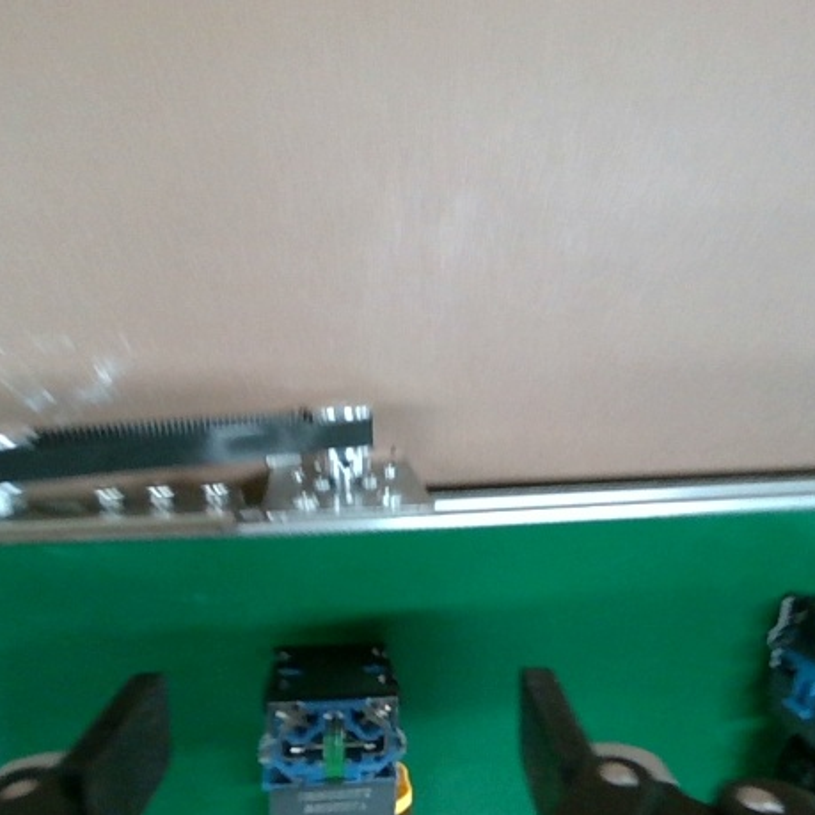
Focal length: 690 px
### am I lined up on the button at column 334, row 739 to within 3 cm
Yes.

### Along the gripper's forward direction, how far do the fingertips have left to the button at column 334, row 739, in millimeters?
11 mm.

